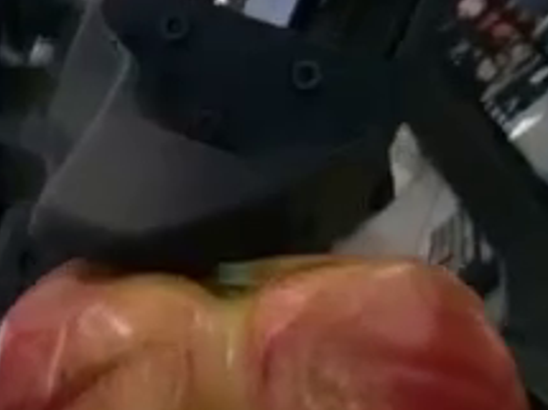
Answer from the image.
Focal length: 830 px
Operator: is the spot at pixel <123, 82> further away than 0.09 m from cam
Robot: Yes.
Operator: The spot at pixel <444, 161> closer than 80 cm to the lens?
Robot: Yes.
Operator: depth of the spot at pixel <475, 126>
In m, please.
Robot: 0.479
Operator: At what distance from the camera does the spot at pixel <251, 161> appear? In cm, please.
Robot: 11.9
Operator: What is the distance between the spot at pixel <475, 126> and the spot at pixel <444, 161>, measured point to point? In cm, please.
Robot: 2.5
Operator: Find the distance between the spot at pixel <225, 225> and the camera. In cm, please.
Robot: 10.5
